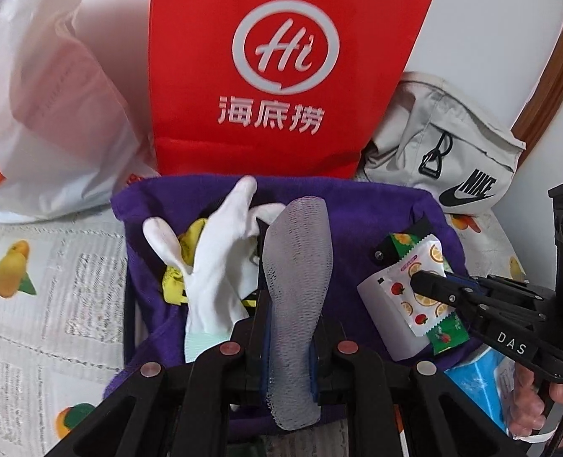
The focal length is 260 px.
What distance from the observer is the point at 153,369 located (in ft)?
0.207

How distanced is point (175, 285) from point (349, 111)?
0.214 metres

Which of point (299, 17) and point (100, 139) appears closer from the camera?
point (299, 17)

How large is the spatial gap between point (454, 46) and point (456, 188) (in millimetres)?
243

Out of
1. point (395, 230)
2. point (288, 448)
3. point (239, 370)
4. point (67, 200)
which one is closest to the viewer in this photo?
point (239, 370)

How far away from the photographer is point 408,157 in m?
0.289

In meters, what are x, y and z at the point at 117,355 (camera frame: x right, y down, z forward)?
(-0.124, 0.094, 0.147)

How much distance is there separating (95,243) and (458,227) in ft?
1.609

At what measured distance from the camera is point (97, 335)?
150mm

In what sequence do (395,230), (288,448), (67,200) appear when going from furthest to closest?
1. (395,230)
2. (67,200)
3. (288,448)

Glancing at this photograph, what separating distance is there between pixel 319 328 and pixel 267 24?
0.202 m

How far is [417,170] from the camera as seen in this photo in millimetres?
288

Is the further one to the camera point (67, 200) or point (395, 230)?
point (395, 230)

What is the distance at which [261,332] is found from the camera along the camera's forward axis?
8.3 cm

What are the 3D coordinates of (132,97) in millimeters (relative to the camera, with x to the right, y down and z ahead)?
(-151, -134, 205)

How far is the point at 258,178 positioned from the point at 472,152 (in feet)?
0.943

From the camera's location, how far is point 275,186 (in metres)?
0.244

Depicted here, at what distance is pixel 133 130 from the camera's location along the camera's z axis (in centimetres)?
21.7

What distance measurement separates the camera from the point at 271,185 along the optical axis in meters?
0.242

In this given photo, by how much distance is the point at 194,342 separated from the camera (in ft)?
0.490

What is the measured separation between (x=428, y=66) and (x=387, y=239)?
30.2cm

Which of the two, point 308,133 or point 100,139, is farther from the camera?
point 308,133

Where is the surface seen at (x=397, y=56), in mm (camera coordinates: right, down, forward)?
(103, -156, 176)
